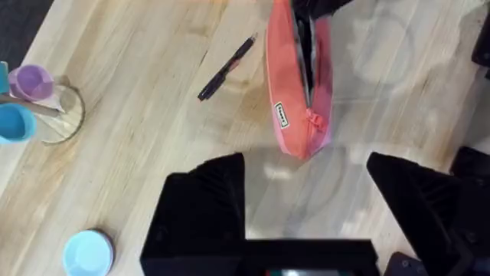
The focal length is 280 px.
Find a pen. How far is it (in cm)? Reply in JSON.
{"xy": [218, 79], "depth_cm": 45.1}
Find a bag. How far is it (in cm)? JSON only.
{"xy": [298, 29], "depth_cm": 35.4}
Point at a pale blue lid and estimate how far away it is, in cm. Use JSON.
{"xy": [89, 252], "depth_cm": 44.0}
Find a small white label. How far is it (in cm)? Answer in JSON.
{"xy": [279, 110], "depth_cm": 38.2}
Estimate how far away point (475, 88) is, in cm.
40.6
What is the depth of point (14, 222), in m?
0.472
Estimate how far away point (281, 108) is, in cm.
37.7
